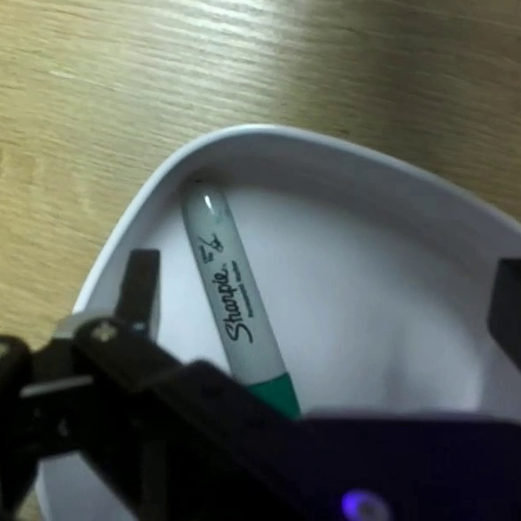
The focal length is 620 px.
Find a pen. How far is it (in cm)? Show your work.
Location: (236, 293)
Edges: (212, 312), (259, 295)
Size in the image = sqrt((259 - 212)**2 + (312 - 295)**2) = 50 px
True size ~ 2.1 cm
Depth = focal length * true size / size in the image = 620 * 2.1 / 50 = 26.0 cm
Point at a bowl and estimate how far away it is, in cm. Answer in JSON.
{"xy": [379, 268], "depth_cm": 27.7}
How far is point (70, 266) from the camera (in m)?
0.28
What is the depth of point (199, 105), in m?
0.28
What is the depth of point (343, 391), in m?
0.28
